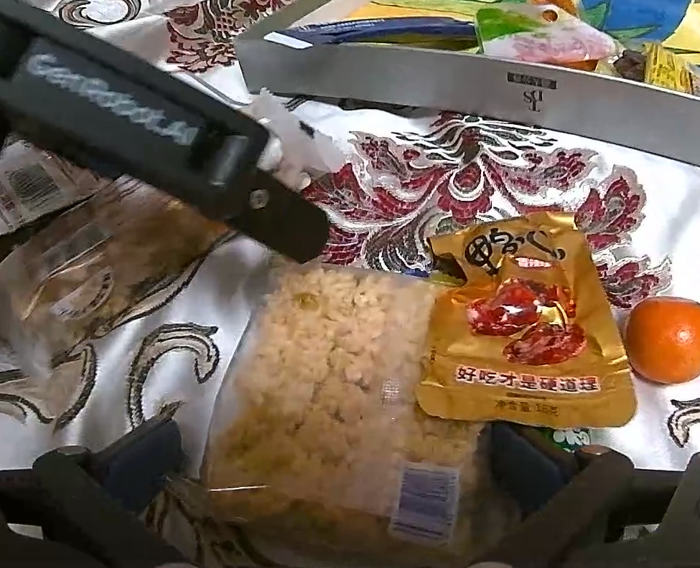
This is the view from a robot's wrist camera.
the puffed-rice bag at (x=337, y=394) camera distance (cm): 14.6
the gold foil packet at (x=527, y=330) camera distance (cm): 15.4
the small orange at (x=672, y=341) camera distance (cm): 14.8
